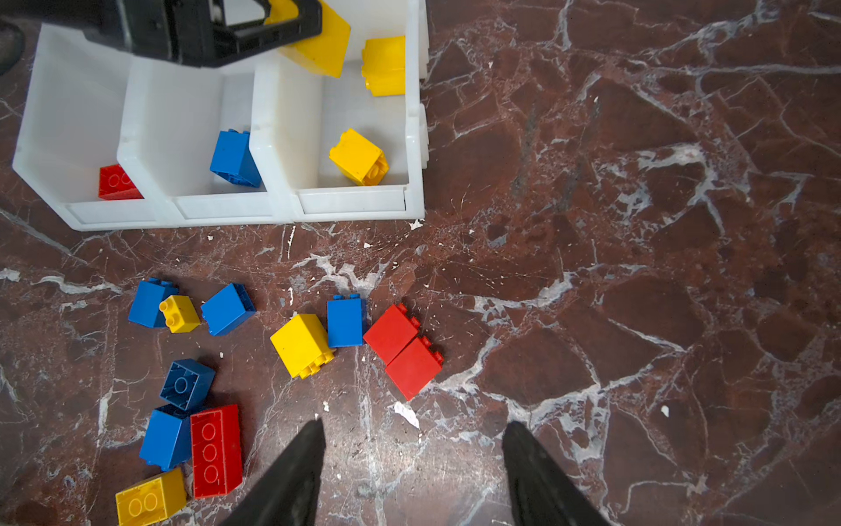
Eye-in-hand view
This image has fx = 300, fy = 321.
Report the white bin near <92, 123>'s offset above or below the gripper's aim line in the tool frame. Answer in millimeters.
The gripper should go 72mm up.
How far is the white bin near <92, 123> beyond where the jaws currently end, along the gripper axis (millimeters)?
Around 274mm forward.
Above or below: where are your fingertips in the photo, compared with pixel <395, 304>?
In the photo, the fingertips are below pixel <395, 304>.
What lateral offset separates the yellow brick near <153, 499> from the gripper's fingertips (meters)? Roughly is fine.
Just about 0.23m to the left.
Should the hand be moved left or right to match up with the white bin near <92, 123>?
left
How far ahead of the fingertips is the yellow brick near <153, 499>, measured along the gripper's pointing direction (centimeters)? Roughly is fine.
That'd be 8cm.
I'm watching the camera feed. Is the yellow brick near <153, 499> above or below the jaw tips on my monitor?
In the picture, the yellow brick near <153, 499> is below the jaw tips.
